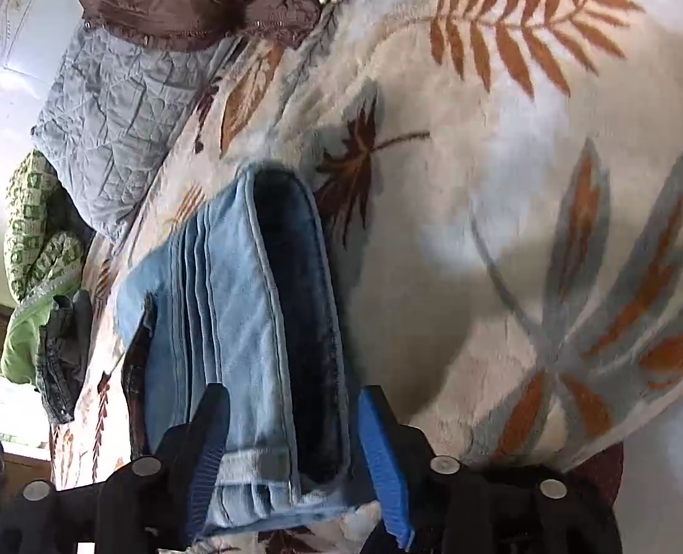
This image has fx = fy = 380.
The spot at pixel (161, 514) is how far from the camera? 2.4 inches
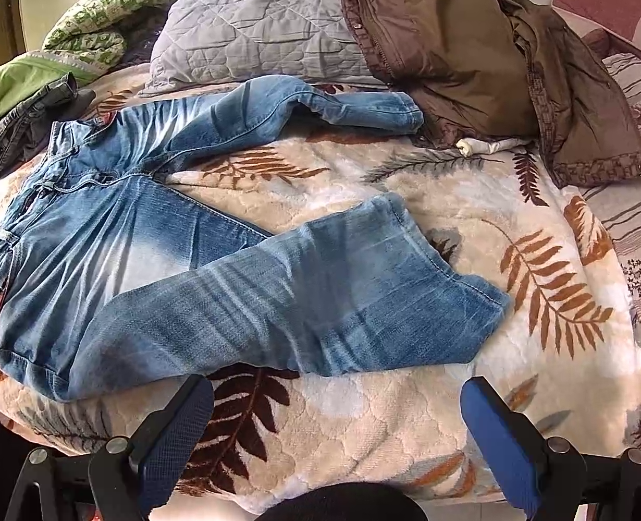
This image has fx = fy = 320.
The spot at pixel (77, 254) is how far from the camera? 9.2 inches
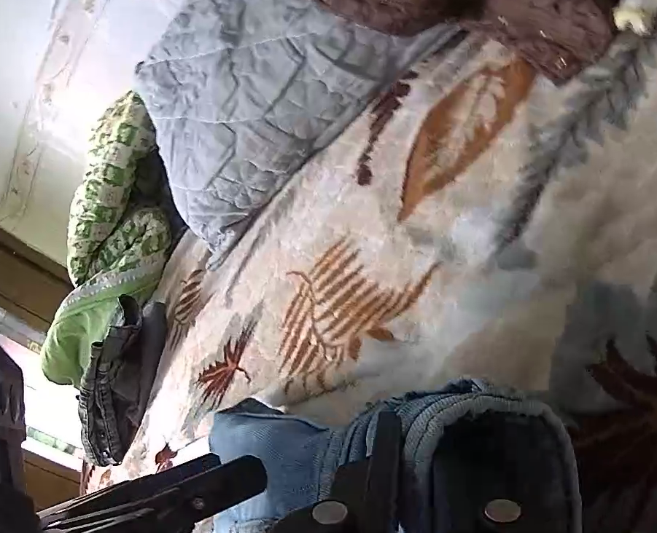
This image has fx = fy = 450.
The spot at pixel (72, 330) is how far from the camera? 30.7 inches
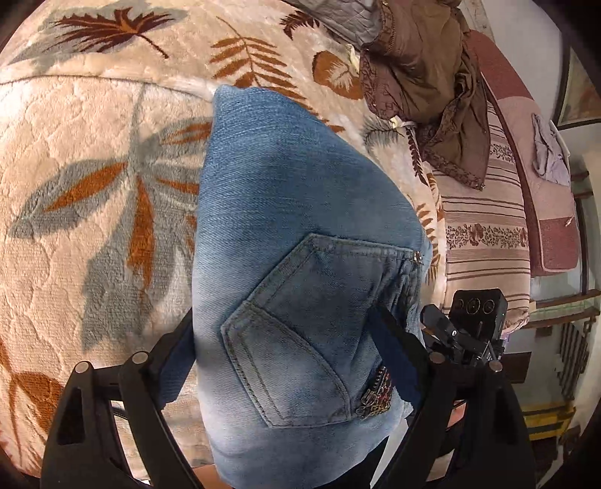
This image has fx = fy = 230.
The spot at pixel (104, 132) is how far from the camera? 3.3 inches
